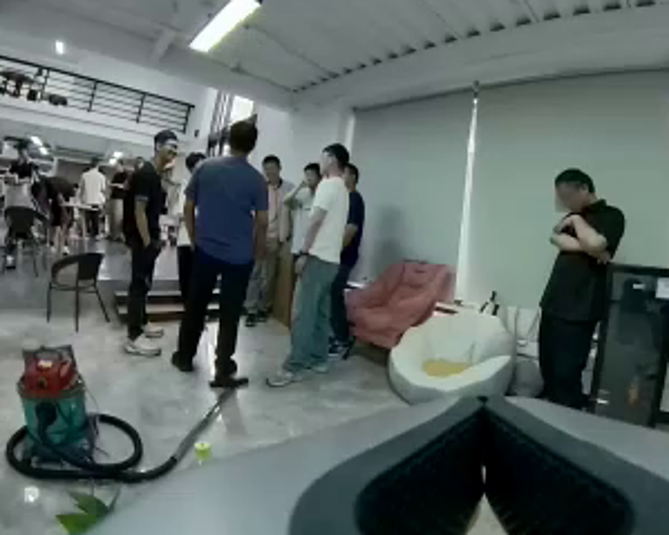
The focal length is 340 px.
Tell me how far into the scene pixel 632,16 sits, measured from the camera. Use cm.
133.6
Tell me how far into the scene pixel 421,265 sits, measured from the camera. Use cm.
309.2
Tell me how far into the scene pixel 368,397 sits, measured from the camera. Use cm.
231.2
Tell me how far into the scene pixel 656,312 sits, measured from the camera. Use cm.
114.3
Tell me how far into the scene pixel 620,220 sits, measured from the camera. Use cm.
130.4
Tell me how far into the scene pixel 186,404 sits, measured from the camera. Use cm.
213.8
